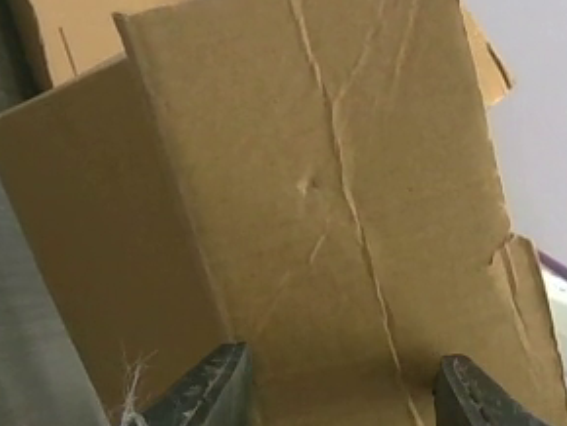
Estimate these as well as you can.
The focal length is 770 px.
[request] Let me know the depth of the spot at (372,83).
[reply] 5.5 inches
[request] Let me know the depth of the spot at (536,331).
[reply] 5.7 inches
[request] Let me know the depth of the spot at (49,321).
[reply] 20.8 inches
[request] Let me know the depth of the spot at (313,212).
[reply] 5.6 inches
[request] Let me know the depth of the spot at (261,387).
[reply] 6.1 inches
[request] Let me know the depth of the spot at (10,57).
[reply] 23.9 inches
